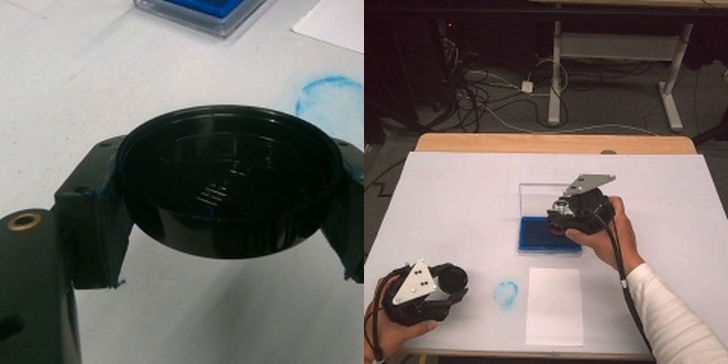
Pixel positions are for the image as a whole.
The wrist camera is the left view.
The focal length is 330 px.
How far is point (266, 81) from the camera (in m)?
0.187
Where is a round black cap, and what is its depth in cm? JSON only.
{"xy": [228, 182], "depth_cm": 10.3}
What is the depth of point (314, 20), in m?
0.208
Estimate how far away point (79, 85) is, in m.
0.212
